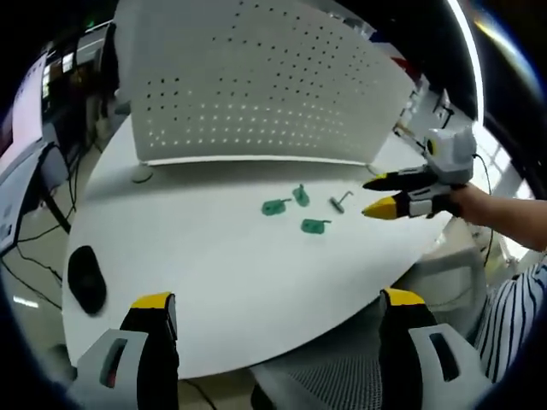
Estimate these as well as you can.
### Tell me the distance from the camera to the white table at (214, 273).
The white table at (214, 273) sits about 8.6 inches away.

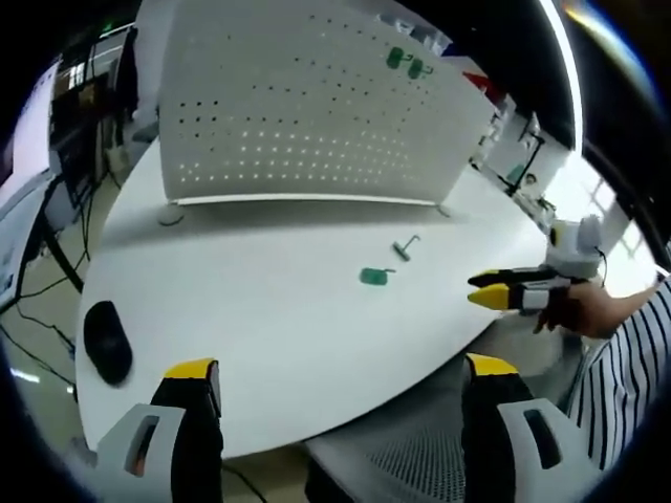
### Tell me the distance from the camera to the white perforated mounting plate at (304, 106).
The white perforated mounting plate at (304, 106) sits about 11.2 inches away.

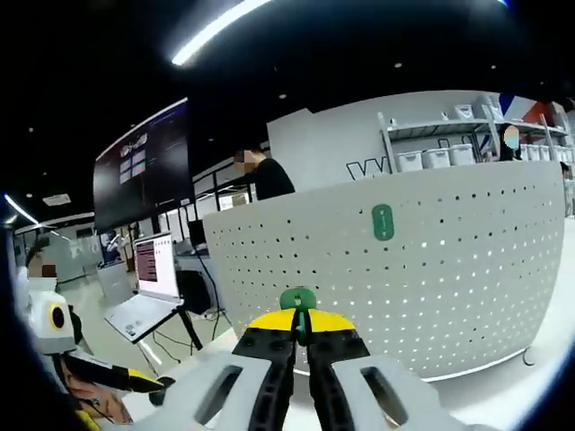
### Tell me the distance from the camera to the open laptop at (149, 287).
The open laptop at (149, 287) sits about 22.1 inches away.

